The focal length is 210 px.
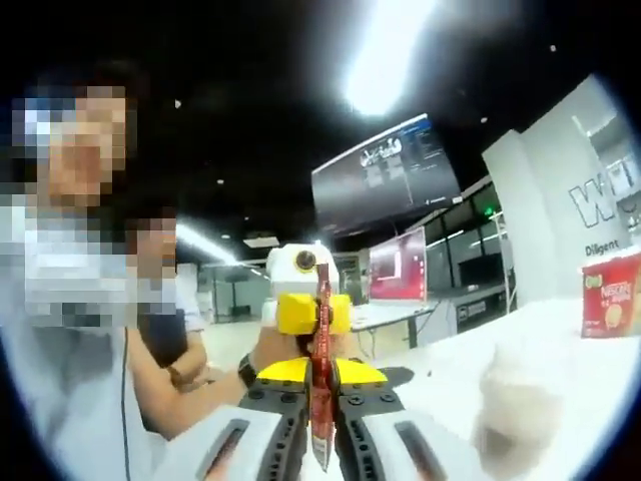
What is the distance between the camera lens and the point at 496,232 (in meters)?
2.577

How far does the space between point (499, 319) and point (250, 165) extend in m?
2.910

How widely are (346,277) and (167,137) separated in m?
4.494

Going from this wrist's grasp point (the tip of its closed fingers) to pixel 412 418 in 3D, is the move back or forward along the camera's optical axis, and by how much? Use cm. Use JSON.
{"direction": "back", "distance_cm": 7.9}

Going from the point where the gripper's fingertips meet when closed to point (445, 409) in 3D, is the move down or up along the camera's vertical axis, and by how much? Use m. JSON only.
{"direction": "down", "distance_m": 0.176}

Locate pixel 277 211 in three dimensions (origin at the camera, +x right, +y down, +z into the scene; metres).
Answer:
(-0.809, -0.881, 3.773)

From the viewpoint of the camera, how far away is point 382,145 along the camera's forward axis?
681mm

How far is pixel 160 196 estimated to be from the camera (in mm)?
2685

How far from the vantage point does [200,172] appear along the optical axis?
7.940 ft

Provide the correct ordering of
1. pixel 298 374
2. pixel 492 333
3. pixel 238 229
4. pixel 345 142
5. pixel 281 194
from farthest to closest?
pixel 238 229
pixel 281 194
pixel 345 142
pixel 492 333
pixel 298 374

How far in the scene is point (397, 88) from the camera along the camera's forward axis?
4.578 ft

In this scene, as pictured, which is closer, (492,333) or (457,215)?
(492,333)

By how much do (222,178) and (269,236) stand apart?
90.04 inches

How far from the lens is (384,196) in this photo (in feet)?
2.282

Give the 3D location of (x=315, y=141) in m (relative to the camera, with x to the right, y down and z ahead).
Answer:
(-0.069, -1.371, 2.187)

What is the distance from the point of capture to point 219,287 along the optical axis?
516.6 centimetres

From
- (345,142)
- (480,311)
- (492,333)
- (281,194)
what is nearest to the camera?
(492,333)

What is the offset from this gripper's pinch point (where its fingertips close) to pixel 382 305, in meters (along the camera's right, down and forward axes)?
(0.215, 0.115, 0.637)

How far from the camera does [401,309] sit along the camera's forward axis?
0.615 meters

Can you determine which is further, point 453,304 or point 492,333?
point 453,304

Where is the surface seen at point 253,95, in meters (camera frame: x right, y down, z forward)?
(-0.642, -1.551, 1.476)

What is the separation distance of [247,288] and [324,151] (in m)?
4.034

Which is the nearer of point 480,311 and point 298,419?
point 298,419

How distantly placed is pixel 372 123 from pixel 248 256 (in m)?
4.444

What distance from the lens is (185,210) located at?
10.781 ft

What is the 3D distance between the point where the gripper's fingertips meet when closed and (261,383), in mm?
61

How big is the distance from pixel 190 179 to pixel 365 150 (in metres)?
2.835
